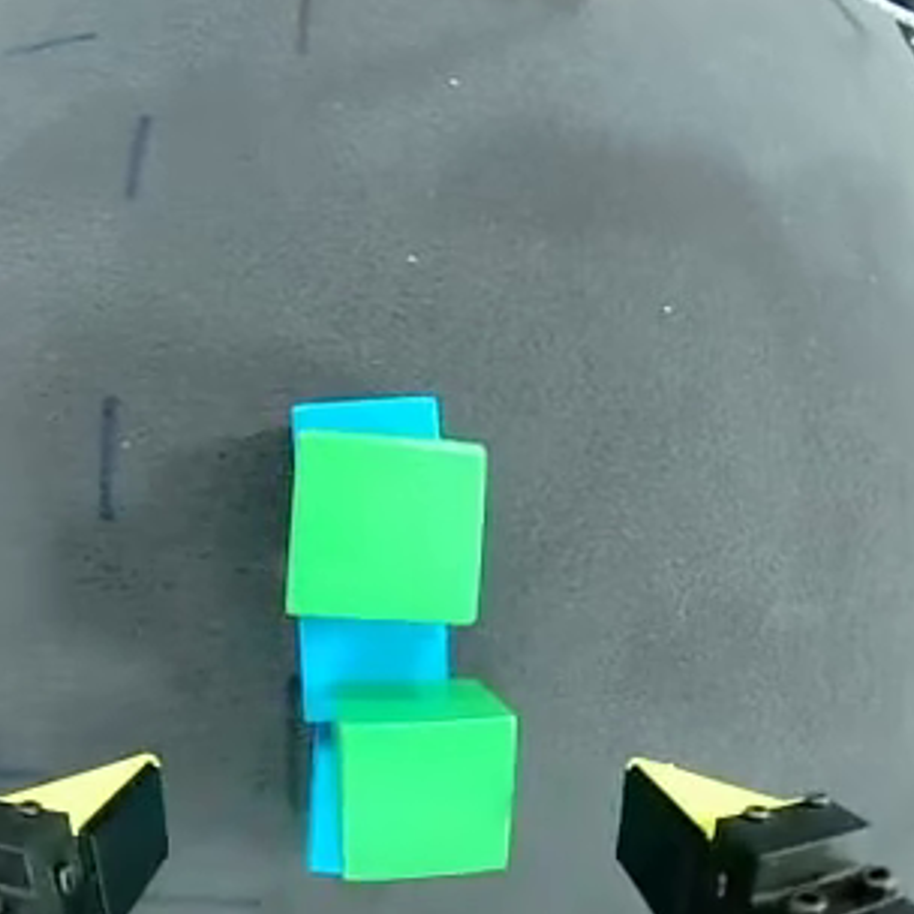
I need the width of the green cube at <383, 539>. Tell me briefly.
Side to side, the width of the green cube at <383, 539> is about 1.2 in.
